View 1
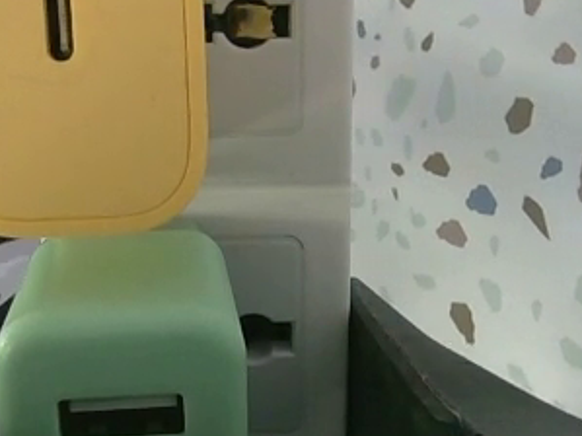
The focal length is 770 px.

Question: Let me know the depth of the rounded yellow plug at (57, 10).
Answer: I'd estimate 7.7cm.

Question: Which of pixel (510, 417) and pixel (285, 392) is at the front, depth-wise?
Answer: Pixel (510, 417), by the look of it.

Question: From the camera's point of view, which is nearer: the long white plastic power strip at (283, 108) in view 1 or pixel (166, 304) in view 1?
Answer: Closer: pixel (166, 304) in view 1

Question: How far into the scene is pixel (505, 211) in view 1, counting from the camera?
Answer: It's 31.1cm away.

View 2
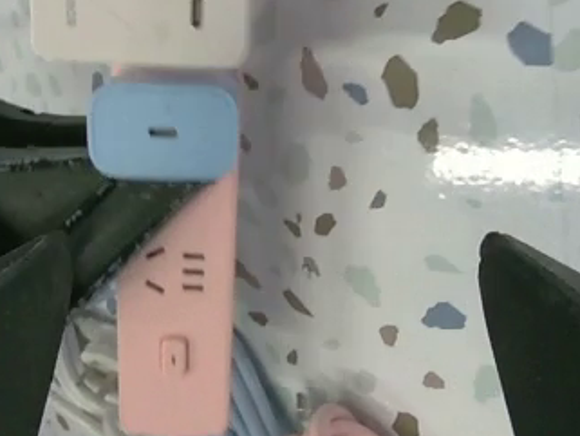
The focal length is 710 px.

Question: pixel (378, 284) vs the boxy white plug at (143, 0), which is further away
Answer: My answer is pixel (378, 284).

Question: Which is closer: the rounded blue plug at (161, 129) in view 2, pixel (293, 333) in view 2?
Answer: It's the rounded blue plug at (161, 129) in view 2.

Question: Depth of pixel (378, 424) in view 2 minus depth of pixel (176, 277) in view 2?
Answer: Around 5.1cm, I think.

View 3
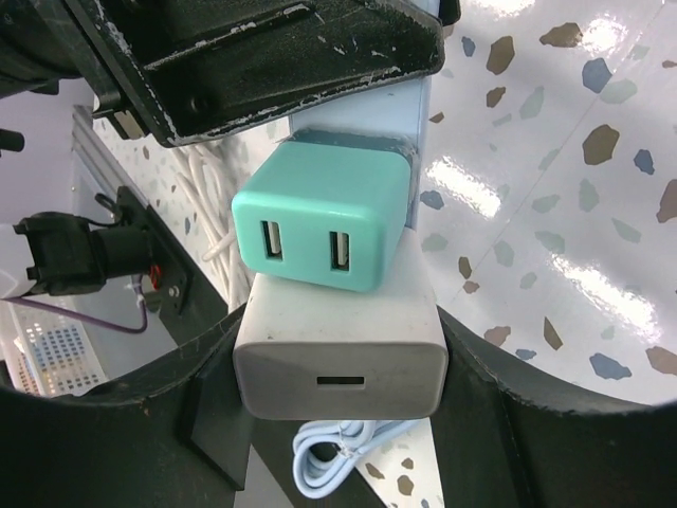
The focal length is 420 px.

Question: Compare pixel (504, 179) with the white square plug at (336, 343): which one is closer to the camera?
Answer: the white square plug at (336, 343)

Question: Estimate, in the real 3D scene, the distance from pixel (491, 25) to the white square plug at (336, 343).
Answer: It comes to 20.7cm.

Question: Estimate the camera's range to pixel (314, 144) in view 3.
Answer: Around 12.2cm.

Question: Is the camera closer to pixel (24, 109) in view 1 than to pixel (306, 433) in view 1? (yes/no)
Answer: Yes.

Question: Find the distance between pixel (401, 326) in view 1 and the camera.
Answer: The camera is 11.6cm from pixel (401, 326) in view 1.

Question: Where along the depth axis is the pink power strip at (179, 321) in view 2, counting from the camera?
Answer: 26.8cm.

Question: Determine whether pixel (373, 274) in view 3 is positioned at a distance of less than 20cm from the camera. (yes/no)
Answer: Yes.

